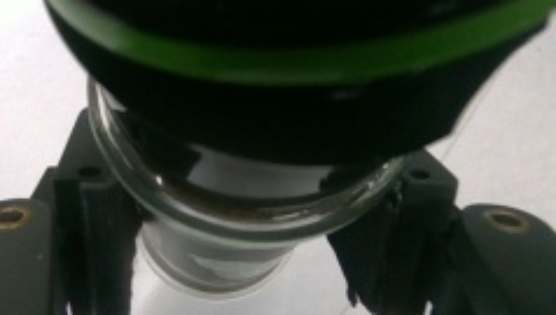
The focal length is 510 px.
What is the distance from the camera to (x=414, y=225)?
8.9cm

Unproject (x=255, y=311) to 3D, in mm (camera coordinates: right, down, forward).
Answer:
(-8, 54, 177)

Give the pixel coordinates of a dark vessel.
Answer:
(309,12)

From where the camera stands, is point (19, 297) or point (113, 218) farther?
point (113, 218)

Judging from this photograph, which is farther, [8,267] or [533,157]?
[533,157]

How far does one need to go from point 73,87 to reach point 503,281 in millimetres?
175

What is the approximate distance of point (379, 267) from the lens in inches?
3.61

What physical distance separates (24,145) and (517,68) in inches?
8.31

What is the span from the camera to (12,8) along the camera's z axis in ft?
0.678

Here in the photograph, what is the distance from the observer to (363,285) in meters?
0.098

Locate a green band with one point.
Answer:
(353, 52)

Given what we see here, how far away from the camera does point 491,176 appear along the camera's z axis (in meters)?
0.217

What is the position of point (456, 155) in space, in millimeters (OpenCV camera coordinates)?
(70, 0, 218)

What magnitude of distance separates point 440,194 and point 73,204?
6.1 cm

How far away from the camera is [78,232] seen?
0.271ft

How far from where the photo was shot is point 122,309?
0.086 metres

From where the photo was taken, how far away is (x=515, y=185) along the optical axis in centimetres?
21.8

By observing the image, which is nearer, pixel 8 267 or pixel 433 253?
pixel 8 267

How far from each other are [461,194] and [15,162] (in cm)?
17.3
